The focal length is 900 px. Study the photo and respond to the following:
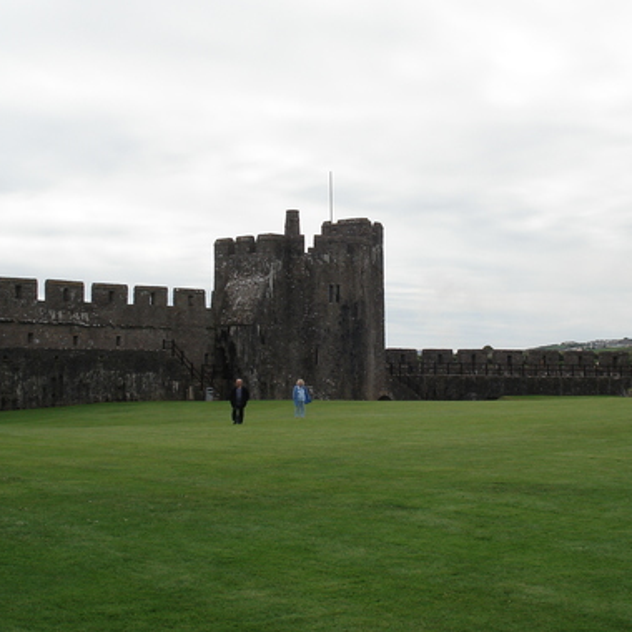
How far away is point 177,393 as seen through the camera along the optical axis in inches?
1356

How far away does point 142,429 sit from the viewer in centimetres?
1921

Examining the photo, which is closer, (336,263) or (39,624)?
(39,624)

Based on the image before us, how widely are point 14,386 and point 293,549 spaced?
2239cm

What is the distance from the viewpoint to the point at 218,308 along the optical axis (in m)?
38.9

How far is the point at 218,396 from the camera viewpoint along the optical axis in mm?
36992

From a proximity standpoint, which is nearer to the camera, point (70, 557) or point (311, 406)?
point (70, 557)

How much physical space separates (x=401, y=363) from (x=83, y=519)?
35137mm

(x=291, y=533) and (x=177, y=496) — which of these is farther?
(x=177, y=496)

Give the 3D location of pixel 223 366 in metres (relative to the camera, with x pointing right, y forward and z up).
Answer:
(-3.85, 37.91, -2.13)

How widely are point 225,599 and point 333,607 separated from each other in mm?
834

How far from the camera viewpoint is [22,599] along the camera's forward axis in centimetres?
682

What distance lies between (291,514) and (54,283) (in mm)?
25029

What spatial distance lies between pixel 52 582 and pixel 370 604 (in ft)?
8.33

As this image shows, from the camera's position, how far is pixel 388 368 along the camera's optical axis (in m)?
43.3

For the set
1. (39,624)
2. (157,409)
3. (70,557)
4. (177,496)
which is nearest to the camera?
(39,624)

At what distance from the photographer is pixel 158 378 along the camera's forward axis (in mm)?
33673

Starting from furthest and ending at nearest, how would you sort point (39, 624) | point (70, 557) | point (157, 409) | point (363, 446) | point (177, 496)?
point (157, 409)
point (363, 446)
point (177, 496)
point (70, 557)
point (39, 624)

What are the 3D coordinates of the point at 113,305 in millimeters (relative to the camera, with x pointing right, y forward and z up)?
(-7710, 34812, 415)

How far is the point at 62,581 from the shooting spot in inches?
285

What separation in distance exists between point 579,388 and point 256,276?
15.4m

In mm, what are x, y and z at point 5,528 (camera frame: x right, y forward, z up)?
(-2978, 8846, -2040)

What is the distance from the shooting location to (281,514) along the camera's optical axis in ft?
30.3
